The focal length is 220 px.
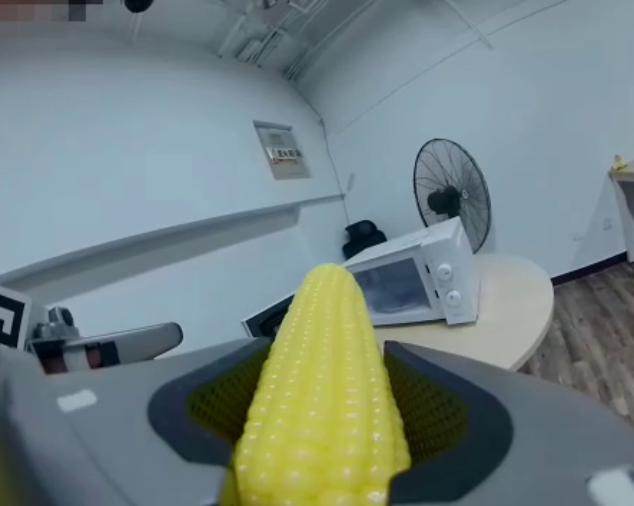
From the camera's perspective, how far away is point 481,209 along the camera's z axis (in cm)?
109.4

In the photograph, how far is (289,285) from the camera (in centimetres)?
156.7

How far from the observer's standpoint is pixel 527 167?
3.747 ft

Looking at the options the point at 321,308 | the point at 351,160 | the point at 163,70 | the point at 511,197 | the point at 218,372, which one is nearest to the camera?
the point at 218,372

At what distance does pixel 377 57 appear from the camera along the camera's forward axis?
5.109ft

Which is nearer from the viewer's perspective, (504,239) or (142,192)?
(142,192)

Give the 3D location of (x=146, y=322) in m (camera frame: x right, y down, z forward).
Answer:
(-0.838, 0.349, 0.902)

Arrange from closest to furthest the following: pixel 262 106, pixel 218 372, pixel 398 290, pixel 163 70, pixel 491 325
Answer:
pixel 218 372 < pixel 491 325 < pixel 398 290 < pixel 163 70 < pixel 262 106

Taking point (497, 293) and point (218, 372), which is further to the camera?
point (497, 293)

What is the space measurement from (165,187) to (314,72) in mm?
2106

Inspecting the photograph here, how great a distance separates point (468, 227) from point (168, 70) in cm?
233.3

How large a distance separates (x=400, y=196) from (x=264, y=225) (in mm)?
1262

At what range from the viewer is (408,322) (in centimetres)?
65.3

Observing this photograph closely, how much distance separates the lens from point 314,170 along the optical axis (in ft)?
6.266

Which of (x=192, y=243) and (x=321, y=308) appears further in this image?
(x=192, y=243)

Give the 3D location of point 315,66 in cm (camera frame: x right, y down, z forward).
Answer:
(-4.5, -209.1, 194.3)

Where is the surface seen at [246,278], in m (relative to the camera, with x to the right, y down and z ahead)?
(-0.449, 0.162, 1.355)

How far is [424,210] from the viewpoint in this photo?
4.405 ft

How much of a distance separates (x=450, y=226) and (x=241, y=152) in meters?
1.394

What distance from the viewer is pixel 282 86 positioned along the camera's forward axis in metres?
1.918

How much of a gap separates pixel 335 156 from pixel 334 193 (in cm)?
47.6

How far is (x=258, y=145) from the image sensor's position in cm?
151.4

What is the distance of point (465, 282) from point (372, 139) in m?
1.848
